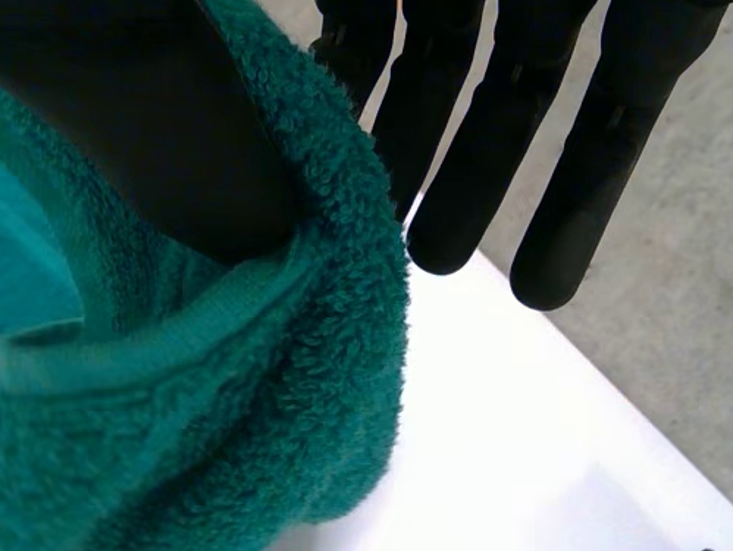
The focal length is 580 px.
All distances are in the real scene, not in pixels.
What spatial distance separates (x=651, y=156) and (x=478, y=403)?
340mm

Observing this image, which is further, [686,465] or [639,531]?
[686,465]

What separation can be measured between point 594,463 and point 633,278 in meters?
0.232

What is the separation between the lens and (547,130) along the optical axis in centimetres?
65.7

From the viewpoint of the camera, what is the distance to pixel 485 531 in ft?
1.180

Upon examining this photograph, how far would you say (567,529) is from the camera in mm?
408

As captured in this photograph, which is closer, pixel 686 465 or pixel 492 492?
pixel 492 492

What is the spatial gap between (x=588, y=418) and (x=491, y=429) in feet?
0.534

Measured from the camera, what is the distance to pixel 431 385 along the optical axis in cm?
43.8

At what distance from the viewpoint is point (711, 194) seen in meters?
0.580

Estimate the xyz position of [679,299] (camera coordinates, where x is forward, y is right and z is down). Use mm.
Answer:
(612, 332, 25)

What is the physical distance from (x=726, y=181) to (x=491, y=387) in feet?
1.065

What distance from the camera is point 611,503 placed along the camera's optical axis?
1.533ft

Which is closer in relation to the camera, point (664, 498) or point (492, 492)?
point (492, 492)

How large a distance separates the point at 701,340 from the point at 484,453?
33.6 cm

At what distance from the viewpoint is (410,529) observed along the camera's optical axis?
1.070 feet

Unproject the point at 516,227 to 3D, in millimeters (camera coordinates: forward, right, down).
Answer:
(695, 179, -58)

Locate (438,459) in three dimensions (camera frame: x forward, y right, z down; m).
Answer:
(0.382, 0.048, 0.122)

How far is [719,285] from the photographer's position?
1.934 ft

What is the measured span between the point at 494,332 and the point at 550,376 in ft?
0.235

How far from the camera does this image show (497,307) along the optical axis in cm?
61.8
